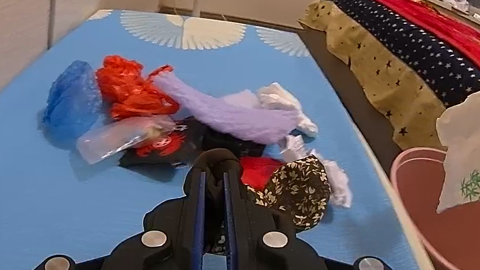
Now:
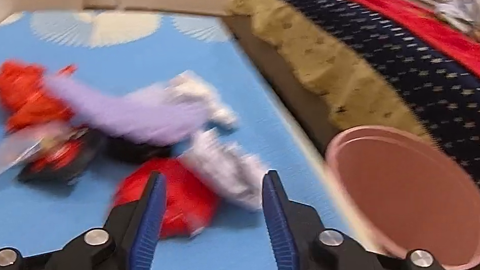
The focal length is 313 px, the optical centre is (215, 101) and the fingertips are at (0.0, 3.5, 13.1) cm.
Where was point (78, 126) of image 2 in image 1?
[180, 122]
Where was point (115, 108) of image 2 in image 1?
[218, 108]
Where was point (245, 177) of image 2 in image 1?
[331, 180]
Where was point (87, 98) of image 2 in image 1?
[191, 96]
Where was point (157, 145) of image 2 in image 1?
[256, 145]
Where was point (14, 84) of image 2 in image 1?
[120, 76]
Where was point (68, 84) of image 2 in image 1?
[170, 81]
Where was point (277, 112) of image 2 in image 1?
[353, 128]
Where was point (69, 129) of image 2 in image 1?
[172, 123]
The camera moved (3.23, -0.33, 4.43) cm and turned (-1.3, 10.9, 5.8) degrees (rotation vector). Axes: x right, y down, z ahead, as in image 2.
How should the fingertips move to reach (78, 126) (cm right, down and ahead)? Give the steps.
Same point in image 1: (180, 122)
Lens distortion: too large to triangulate
Estimated depth: about 26.7 cm
Right of the camera: about -12.6 cm
Down from the camera: about 2.4 cm
Offset = (right, down, depth) - fingertips = (-12.6, 2.4, 26.7) - (0.0, 3.5, 13.1) = (-12.6, -1.1, 13.6) cm
Between the fingers? no
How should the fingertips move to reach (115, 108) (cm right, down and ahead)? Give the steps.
Same point in image 1: (218, 108)
Lens distortion: too large to triangulate
Estimated depth: about 27.8 cm
Right of the camera: about -9.3 cm
Down from the camera: about 0.7 cm
Offset = (right, down, depth) - fingertips = (-9.3, 0.7, 27.8) - (0.0, 3.5, 13.1) = (-9.3, -2.8, 14.7) cm
Between the fingers? no
